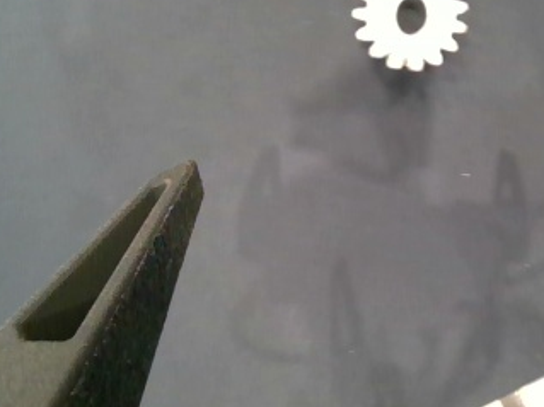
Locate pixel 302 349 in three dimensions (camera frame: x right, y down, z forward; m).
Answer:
(0.016, 0.071, 0.271)

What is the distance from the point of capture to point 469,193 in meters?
0.243

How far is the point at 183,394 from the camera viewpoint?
0.933ft

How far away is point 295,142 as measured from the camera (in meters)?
0.249

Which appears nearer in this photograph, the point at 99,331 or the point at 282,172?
the point at 99,331

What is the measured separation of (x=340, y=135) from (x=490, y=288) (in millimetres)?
103

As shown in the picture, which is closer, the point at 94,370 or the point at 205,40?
the point at 94,370

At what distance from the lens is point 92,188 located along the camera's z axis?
266 mm

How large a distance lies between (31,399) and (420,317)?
0.214 m

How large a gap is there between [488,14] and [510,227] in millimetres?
97

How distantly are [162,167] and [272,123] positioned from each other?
0.053m

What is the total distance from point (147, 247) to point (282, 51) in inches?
6.36

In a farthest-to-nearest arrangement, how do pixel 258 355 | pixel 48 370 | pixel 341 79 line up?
pixel 258 355, pixel 341 79, pixel 48 370

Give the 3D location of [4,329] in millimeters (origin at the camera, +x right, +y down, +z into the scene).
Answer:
(-36, 18, 84)

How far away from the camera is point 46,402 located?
0.239 ft

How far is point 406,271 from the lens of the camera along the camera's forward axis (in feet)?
0.839

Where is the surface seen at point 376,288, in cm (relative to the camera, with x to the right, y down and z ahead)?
(5.0, 4.1, 26.0)

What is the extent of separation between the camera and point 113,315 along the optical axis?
8.6 centimetres

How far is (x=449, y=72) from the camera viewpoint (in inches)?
9.16

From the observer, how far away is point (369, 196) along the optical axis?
0.250 meters

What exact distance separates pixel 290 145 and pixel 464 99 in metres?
0.080

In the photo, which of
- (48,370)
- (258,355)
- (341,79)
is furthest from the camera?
(258,355)
